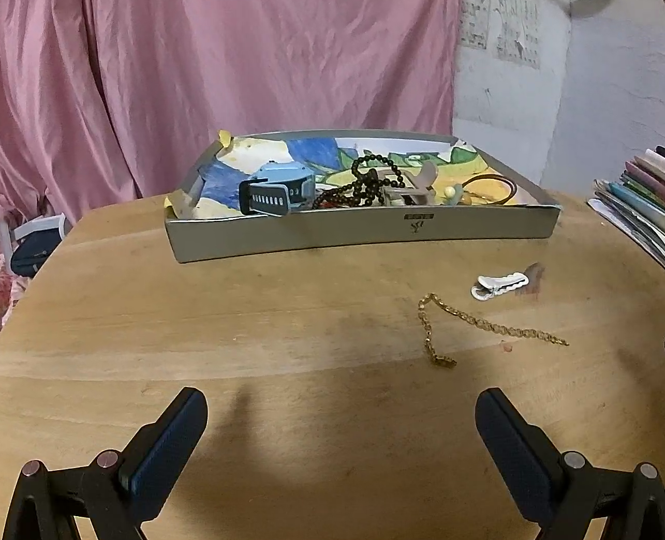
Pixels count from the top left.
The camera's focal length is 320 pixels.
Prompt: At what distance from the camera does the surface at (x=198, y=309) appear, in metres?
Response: It's 0.185 m away.

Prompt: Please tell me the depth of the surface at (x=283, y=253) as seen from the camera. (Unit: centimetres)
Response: Around 23.2 cm.

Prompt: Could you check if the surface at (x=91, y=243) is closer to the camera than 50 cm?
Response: yes

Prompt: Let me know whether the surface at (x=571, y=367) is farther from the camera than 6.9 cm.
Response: yes

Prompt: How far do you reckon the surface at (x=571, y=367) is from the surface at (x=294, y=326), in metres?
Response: About 0.173 m, straight-line.

